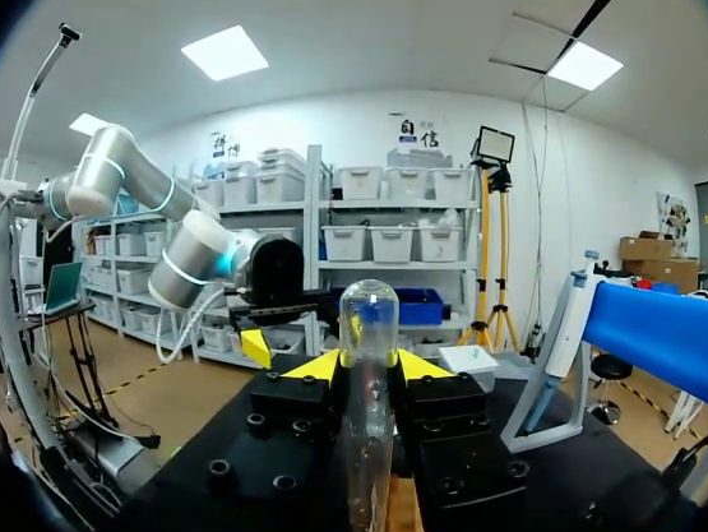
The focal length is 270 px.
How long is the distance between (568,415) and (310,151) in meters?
1.990

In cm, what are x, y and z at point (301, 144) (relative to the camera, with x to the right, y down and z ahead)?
(-51.6, -115.6, 237.0)

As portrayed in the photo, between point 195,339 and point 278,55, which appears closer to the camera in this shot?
point 278,55

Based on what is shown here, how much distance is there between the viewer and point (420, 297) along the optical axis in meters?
2.062

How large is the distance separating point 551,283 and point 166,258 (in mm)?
2844

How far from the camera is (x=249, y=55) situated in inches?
61.61

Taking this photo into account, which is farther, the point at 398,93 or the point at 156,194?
the point at 398,93

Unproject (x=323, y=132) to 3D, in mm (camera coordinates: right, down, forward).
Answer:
(-307, -1273, 2337)

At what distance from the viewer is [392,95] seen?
2231 mm

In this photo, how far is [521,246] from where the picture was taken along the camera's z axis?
214.5cm

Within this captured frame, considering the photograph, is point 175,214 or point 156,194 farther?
point 175,214

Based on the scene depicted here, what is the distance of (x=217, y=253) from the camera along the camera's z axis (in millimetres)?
406

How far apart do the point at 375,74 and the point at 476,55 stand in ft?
3.079

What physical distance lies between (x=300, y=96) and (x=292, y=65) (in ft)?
1.629

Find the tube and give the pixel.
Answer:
[368,403]

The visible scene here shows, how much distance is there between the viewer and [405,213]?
7.187 feet

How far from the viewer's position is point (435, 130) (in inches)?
86.57

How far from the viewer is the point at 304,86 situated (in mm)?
2206
